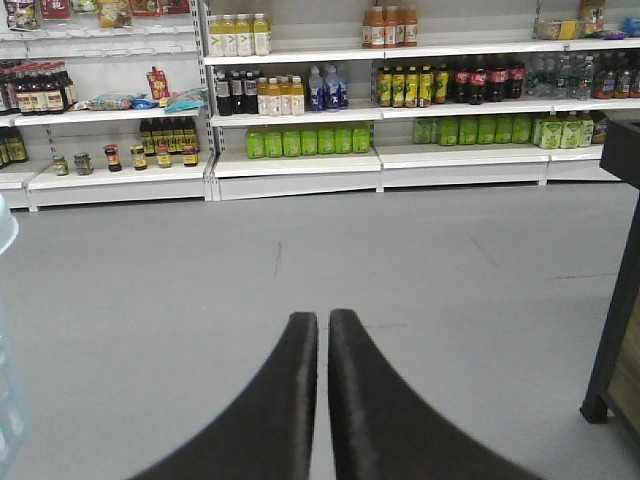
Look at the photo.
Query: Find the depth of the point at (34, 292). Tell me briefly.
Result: About 6.3ft.
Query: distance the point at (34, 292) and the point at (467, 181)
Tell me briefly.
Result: Estimated: 6.9ft.
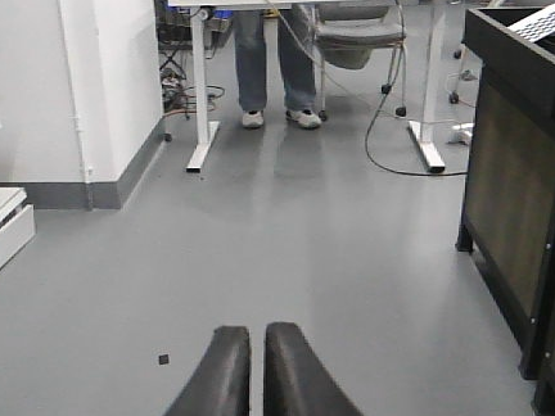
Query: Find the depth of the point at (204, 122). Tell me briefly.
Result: About 9.8ft.
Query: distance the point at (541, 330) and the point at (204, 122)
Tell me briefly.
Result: Estimated: 6.4ft.
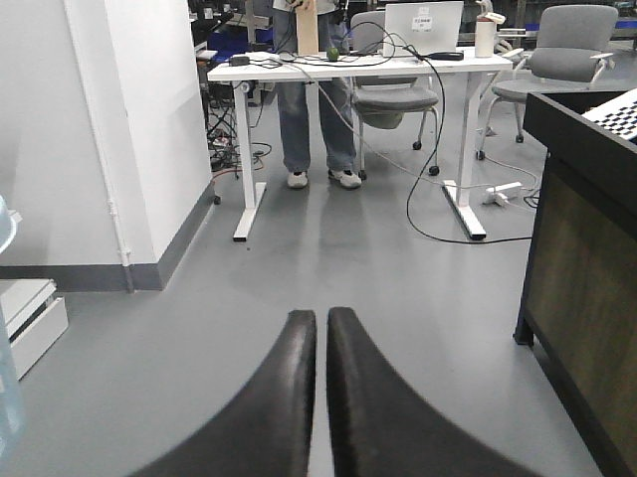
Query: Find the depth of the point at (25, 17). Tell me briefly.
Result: About 4.9ft.
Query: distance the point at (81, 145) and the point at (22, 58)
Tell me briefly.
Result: Estimated: 1.0ft.
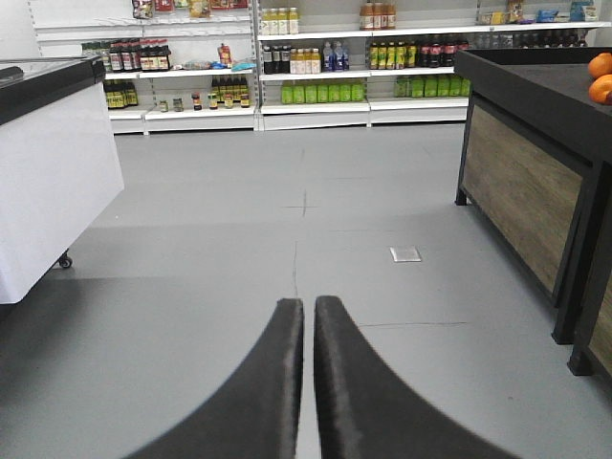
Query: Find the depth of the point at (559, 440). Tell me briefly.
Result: About 3.8ft.
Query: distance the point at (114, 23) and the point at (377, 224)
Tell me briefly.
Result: Estimated: 10.0ft.
